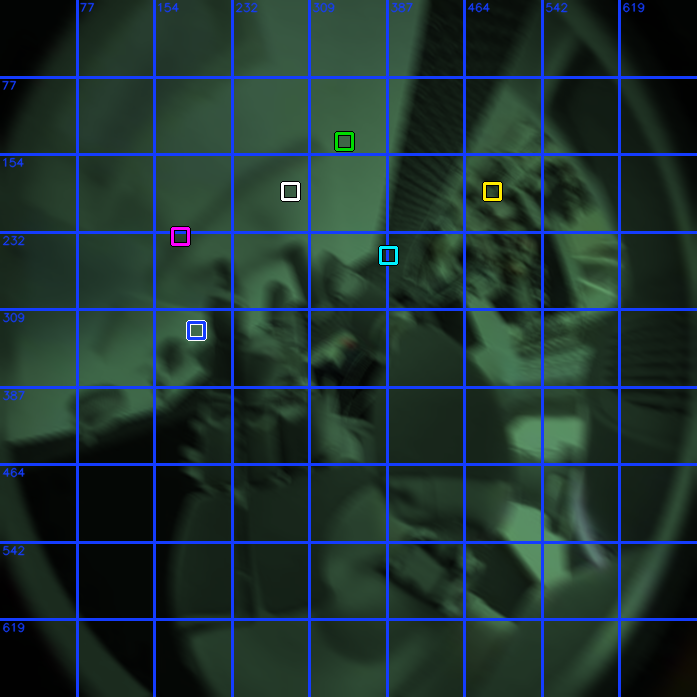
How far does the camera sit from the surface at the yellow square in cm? 156 centimetres
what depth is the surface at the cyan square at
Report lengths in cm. 28 centimetres
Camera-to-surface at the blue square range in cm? 13 centimetres
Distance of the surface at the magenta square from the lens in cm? 7 centimetres
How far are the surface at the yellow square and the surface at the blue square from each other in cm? 264 centimetres
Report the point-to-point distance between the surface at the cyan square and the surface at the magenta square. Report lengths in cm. 26 centimetres
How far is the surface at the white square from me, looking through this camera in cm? 8 centimetres
